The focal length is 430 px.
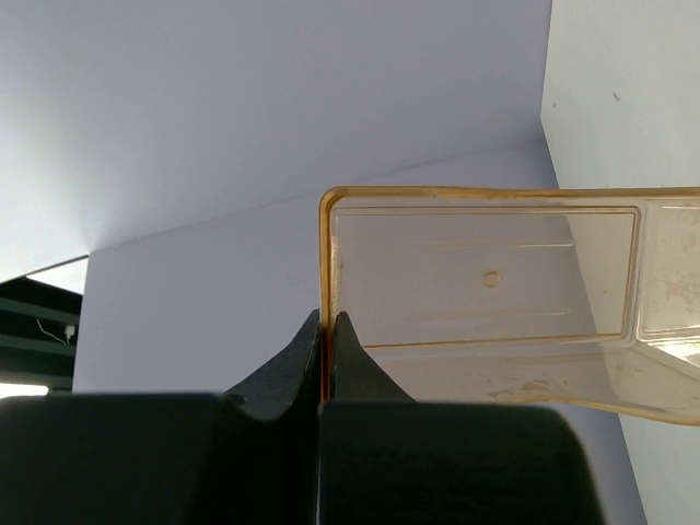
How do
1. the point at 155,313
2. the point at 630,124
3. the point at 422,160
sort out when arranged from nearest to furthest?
the point at 630,124 < the point at 422,160 < the point at 155,313

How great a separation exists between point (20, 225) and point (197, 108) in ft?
1.148

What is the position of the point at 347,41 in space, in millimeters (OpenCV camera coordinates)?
(-1, -233, 442)

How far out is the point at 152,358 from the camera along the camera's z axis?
682 mm

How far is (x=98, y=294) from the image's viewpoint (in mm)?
736

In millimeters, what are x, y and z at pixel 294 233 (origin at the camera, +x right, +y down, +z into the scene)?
(-87, -51, 696)

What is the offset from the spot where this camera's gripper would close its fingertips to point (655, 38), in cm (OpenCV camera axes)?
(16.2, -13.3, 6.6)

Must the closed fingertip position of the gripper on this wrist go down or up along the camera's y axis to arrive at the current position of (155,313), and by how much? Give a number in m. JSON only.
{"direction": "down", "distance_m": 0.062}

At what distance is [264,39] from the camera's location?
1.419 feet

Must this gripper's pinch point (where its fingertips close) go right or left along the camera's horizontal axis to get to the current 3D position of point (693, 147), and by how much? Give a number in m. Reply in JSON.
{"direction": "right", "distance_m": 0.168}

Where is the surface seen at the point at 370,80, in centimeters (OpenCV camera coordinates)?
(2.6, -21.6, 49.7)

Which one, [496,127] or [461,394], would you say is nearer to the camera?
[461,394]

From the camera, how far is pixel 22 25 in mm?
373

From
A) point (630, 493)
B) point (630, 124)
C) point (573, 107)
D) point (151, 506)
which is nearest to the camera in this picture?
point (151, 506)

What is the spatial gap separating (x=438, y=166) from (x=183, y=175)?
0.376 m

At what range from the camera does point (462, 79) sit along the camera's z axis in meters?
0.506

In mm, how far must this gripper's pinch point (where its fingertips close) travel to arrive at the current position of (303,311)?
511

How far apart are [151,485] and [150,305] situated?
752mm

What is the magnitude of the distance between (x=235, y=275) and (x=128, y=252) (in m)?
0.202

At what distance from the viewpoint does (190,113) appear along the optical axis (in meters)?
0.511

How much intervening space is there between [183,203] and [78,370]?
332 mm

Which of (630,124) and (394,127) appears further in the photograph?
(394,127)

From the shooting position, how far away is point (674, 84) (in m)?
0.206

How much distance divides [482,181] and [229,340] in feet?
1.494

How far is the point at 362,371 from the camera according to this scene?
90mm

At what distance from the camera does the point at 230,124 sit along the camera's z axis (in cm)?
54.2
